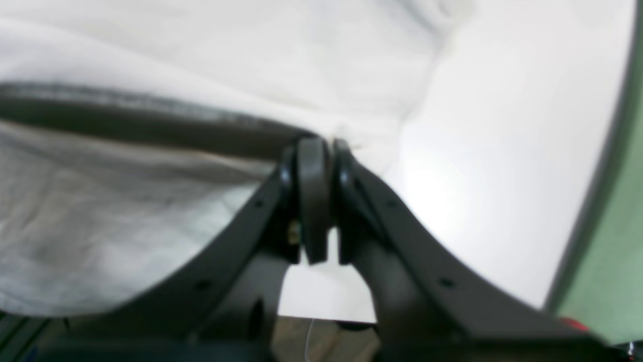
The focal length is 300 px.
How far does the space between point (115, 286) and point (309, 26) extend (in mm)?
160

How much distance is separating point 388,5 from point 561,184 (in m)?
0.171

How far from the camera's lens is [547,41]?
181 millimetres

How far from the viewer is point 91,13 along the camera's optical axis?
0.125 metres

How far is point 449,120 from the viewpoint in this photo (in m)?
0.174

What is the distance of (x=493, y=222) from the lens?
19.6 cm

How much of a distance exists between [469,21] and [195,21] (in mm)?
145

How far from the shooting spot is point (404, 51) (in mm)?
160

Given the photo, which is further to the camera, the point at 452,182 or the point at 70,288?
the point at 452,182

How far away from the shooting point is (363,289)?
181mm

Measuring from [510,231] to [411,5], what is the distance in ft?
0.518

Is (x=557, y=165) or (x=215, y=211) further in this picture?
(x=557, y=165)

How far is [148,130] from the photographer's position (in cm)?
13.7

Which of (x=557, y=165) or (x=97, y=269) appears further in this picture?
(x=557, y=165)

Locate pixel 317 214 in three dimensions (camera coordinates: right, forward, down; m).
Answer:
(-0.001, 0.095, 0.011)

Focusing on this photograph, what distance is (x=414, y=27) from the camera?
15.9 cm

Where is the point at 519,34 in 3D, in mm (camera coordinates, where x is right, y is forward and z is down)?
(119, 175, -88)

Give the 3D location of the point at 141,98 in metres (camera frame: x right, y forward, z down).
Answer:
(-0.080, 0.133, -0.036)

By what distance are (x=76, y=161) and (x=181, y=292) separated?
4.24 inches

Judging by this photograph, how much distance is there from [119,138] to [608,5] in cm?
29.8

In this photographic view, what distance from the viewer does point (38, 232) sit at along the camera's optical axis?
0.428ft
